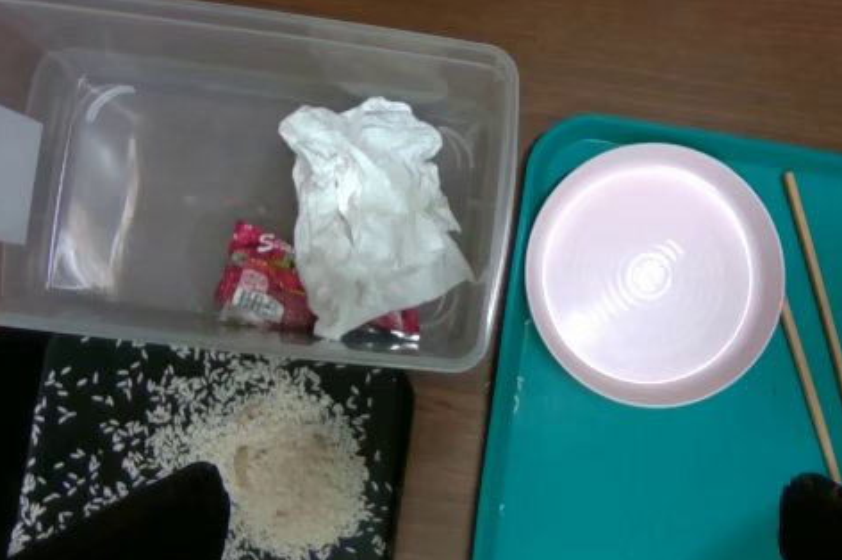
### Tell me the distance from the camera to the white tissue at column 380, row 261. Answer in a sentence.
The white tissue at column 380, row 261 lies at roughly 375 mm from the camera.

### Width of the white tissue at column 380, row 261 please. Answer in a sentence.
In reality, the white tissue at column 380, row 261 is 97 mm wide.

